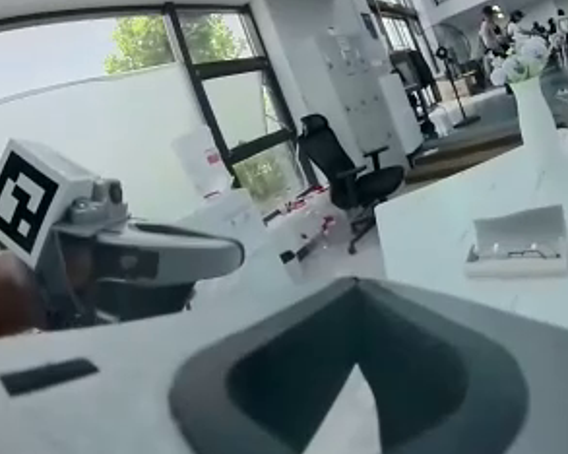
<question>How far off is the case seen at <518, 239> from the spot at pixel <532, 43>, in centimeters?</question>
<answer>approximately 46.3 cm</answer>
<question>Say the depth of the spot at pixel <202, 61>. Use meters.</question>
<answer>approximately 2.472 m</answer>
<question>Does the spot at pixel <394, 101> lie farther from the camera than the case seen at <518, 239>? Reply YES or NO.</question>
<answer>YES</answer>
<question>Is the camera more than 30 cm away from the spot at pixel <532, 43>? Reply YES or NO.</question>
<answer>YES</answer>
